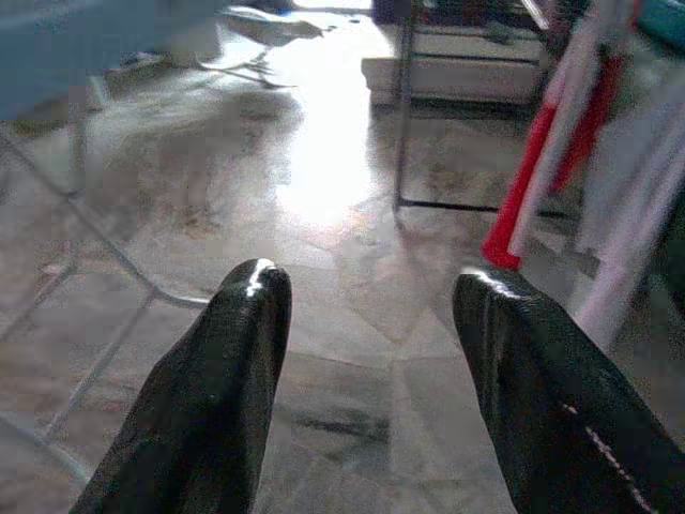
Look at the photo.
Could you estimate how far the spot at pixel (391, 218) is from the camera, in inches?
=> approx. 52.1 inches
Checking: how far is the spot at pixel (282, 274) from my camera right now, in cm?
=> approx. 9.6 centimetres
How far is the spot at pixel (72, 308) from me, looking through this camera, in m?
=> approx. 1.007 metres
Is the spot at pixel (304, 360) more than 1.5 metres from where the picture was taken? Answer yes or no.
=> no
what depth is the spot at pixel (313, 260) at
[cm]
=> approx. 116.2 centimetres
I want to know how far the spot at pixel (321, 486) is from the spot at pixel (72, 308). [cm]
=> approx. 70.4 centimetres
